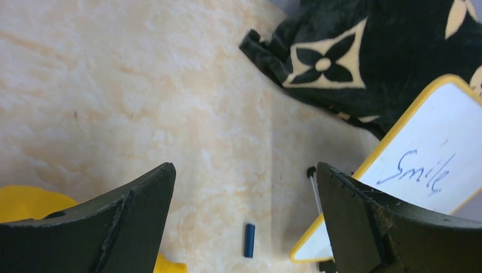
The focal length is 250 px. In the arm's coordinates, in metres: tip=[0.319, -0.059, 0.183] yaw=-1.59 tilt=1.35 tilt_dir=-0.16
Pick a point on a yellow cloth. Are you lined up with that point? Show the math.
Yellow cloth: pixel (29, 202)
Spot straight below the gripper: (162, 206)
Error right in the picture ≈ -0.112 m
Error up in the picture ≈ -0.014 m
Picture right, in the arm's axes = (cos(yaw), sin(yaw)) = (cos(-1.59), sin(-1.59)) = (-0.019, -1.000)
Picture up, in the arm's axes = (-sin(yaw), cos(yaw)) = (1.000, -0.019)
Move = error right × picture right + error up × picture up = -0.112 × (-0.019, -1.000) + (-0.014) × (1.000, -0.019) = (-0.012, 0.112) m
Goal = tip + move = (0.319, -0.059) + (-0.012, 0.112) = (0.307, 0.053) m
Length of the move = √((-0.012)² + 0.112²) = 0.113 m
Lined up (within 0.02 m)? 0.113 ≥ 0.02, so no
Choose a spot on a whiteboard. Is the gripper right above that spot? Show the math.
Whiteboard: pixel (422, 164)
Spot straight below the gripper: (162, 206)
Error right in the picture ≈ 0.262 m
Error up in the picture ≈ 0.051 m
Picture right, in the arm's axes = (cos(yaw), sin(yaw)) = (cos(-1.59), sin(-1.59)) = (-0.019, -1.000)
Picture up, in the arm's axes = (-sin(yaw), cos(yaw)) = (1.000, -0.019)
Move = error right × picture right + error up × picture up = 0.262 × (-0.019, -1.000) + 0.051 × (1.000, -0.019) = (0.046, -0.263) m
Goal = tip + move = (0.319, -0.059) + (0.046, -0.263) = (0.365, -0.322) m
Length of the move = √(0.046² + (-0.263)²) = 0.267 m
Lined up (within 0.02 m)? 0.267 ≥ 0.02, so no
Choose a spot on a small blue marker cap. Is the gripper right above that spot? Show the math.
Small blue marker cap: pixel (250, 227)
Spot straight below the gripper: (162, 206)
Error right in the picture ≈ 0.119 m
Error up in the picture ≈ -0.017 m
Picture right, in the arm's axes = (cos(yaw), sin(yaw)) = (cos(-1.59), sin(-1.59)) = (-0.019, -1.000)
Picture up, in the arm's axes = (-sin(yaw), cos(yaw)) = (1.000, -0.019)
Move = error right × picture right + error up × picture up = 0.119 × (-0.019, -1.000) + (-0.017) × (1.000, -0.019) = (-0.019, -0.119) m
Goal = tip + move = (0.319, -0.059) + (-0.019, -0.119) = (0.300, -0.178) m
Length of the move = √((-0.019)² + (-0.119)²) = 0.121 m
Lined up (within 0.02 m)? 0.121 ≥ 0.02, so no
